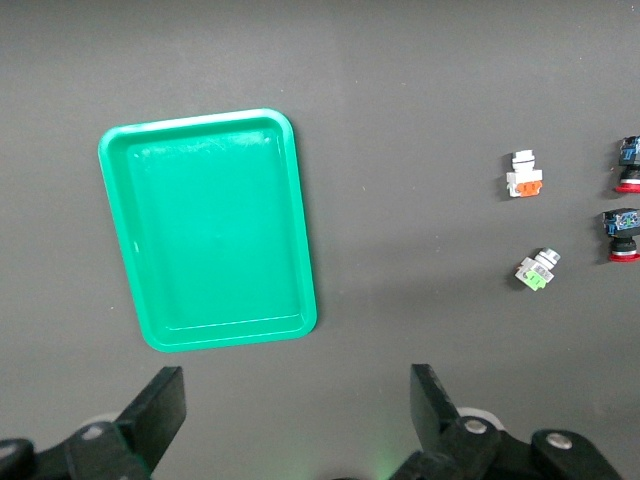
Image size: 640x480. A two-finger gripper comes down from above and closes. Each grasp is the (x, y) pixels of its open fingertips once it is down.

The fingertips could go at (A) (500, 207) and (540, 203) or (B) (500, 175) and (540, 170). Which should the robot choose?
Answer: B

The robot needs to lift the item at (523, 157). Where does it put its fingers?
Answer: [[497, 177], [545, 176]]

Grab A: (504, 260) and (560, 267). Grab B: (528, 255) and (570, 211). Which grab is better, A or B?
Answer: A

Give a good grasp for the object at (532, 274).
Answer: [[516, 286], [553, 243]]

